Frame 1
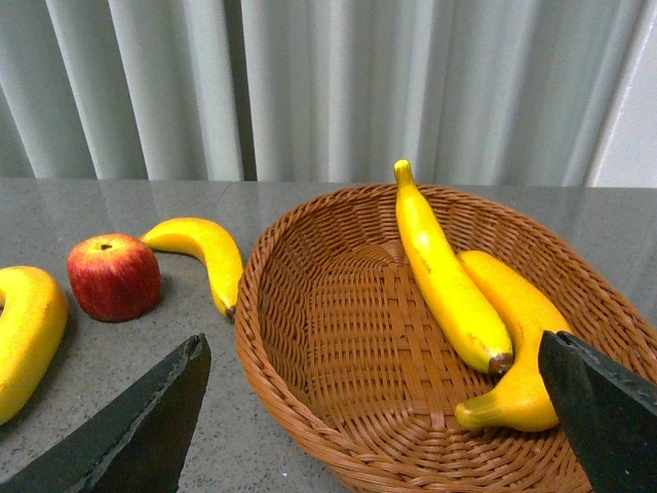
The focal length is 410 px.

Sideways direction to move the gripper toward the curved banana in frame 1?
left
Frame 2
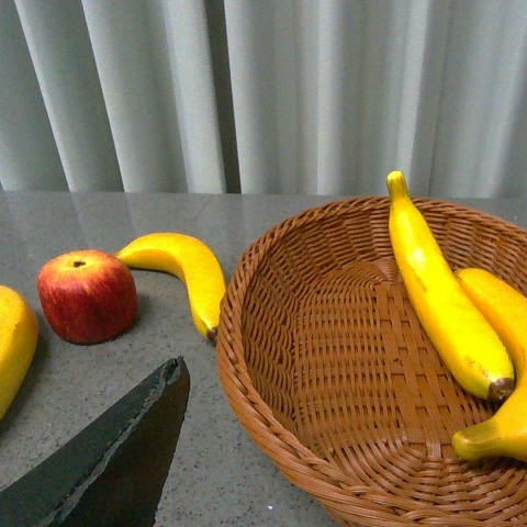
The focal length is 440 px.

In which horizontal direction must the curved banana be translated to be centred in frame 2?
right
